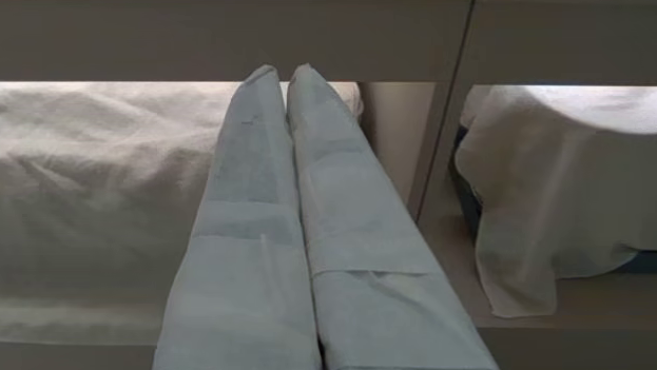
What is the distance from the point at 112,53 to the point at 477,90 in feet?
1.679

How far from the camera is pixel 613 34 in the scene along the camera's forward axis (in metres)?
0.608

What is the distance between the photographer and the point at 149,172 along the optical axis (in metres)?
0.825

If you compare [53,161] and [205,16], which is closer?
[205,16]

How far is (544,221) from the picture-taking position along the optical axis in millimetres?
915

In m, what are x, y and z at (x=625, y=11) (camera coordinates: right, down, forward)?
(0.239, -0.143, 0.590)

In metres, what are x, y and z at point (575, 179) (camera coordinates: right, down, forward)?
(0.294, -0.009, 0.889)

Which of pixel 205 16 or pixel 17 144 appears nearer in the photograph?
pixel 205 16

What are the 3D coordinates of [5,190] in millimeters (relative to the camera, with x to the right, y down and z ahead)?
(-405, 8, 815)

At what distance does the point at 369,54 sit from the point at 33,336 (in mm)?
576

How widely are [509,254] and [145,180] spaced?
0.484 m

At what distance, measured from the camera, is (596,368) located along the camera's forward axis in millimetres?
1026

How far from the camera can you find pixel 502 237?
0.959m

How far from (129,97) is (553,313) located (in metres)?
0.623

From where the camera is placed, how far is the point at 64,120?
84.2cm

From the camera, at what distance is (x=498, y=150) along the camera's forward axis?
0.940 metres

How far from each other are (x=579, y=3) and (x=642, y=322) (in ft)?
1.798

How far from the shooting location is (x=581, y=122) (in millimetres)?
858

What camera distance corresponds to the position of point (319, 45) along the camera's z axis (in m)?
0.585

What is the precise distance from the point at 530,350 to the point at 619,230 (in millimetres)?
196
